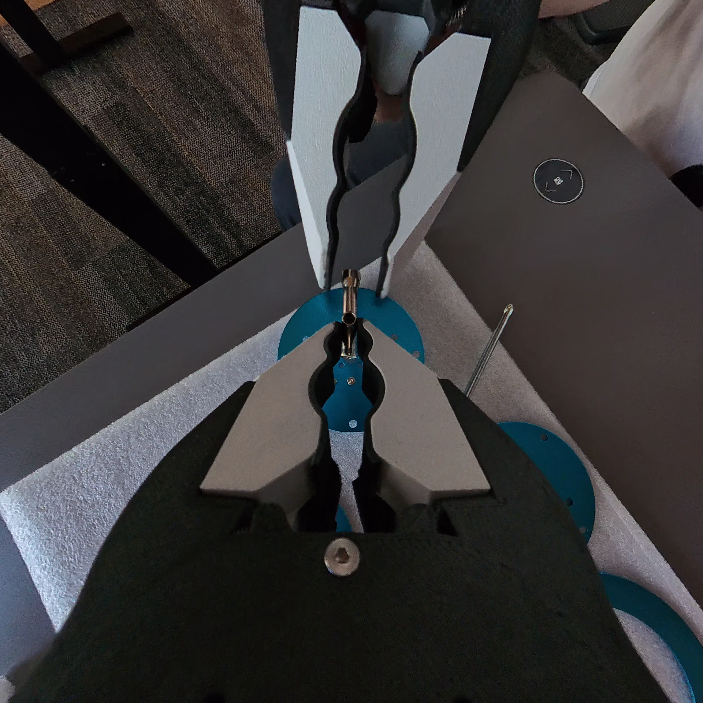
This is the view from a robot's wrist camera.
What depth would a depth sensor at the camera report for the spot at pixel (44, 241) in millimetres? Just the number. 925
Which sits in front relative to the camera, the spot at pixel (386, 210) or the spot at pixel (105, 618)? spot at pixel (105, 618)
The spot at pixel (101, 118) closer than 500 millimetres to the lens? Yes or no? No.
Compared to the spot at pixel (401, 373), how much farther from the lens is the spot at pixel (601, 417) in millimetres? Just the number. 75
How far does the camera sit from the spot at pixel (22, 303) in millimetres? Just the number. 889
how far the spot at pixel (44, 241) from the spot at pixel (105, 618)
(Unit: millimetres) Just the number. 1332
